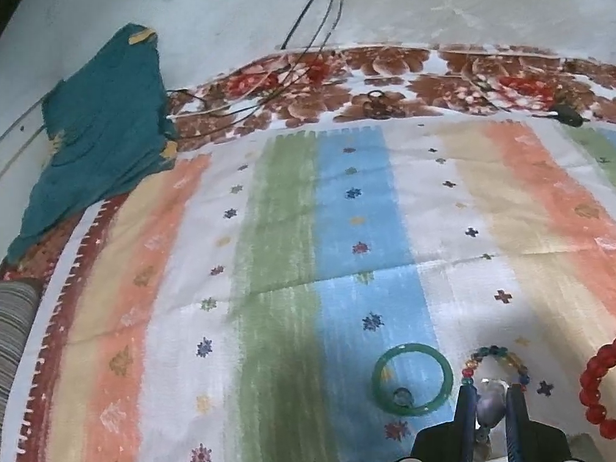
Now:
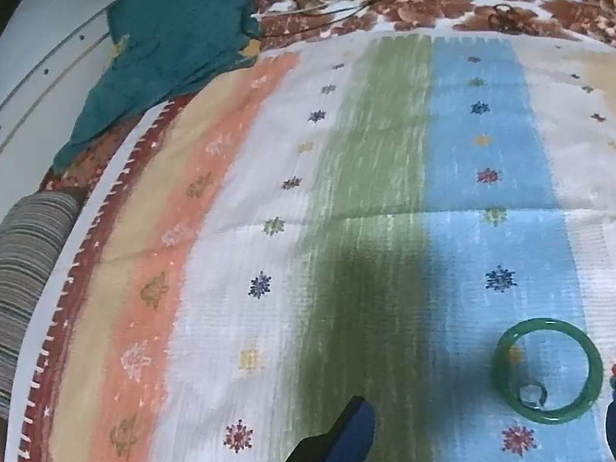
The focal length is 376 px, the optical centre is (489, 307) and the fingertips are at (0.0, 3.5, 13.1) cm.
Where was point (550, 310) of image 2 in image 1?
[410, 338]
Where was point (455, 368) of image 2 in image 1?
[346, 388]
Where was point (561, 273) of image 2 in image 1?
[416, 311]
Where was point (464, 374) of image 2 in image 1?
[353, 392]
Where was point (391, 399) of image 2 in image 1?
[305, 416]
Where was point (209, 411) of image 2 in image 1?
[177, 444]
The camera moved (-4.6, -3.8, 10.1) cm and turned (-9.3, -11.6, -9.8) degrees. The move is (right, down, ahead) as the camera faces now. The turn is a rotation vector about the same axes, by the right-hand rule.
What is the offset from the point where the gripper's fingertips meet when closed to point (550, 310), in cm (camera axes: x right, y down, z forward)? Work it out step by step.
Match in image 1: (410, 338)
Lens distortion: small
Corrected for the turn = (410, 338) rotated by (9.3, 11.6, 9.8) degrees = (488, 270)
Shift in x = 488 − 550 = -62 px
Pixels from centre = 488 − 489 = -1 px
Depth = (focal length × move right − pixels from centre × move ahead) / shift = (376 × (-4.6) − (-1) × 10.1) / (-62) = (-1729.6 − (-10.1)) / (-62) = -1719.5 / (-62) = 27.7 cm
Right of the camera = (x − centre x) × depth / focal length = (550 − 489) × 27.7 / 376 = 4.5 cm
Down from the camera = (y − centre y) × depth / focal length = (310 − 307) × 27.7 / 376 = 0.2 cm
From the fingertips = (right, down, depth) − fingertips = (4.5, 0.2, 27.7) − (0.0, 3.5, 13.1) = (4.5, -3.3, 14.6) cm
Between the fingers? no
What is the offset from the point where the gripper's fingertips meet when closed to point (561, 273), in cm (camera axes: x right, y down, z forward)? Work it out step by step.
Match in image 1: (416, 311)
Lens distortion: small
Corrected for the turn = (416, 311) rotated by (9.3, 11.6, 9.8) degrees = (498, 244)
Shift in x = 498 − 561 = -63 px
Pixels from centre = 498 − 489 = 9 px
Depth = (focal length × move right − pixels from centre × move ahead) / shift = (376 × (-4.6) − 9 × 10.1) / (-63) = (-1729.6 − 90.9) / (-63) = -1820.5 / (-63) = 28.9 cm
Right of the camera = (x − centre x) × depth / focal length = (561 − 489) × 28.9 / 376 = 5.5 cm
Down from the camera = (y − centre y) × depth / focal length = (273 − 307) × 28.9 / 376 = -2.6 cm
From the fingertips = (right, down, depth) − fingertips = (5.5, -2.6, 28.9) − (0.0, 3.5, 13.1) = (5.5, -6.1, 15.8) cm
Between the fingers? no
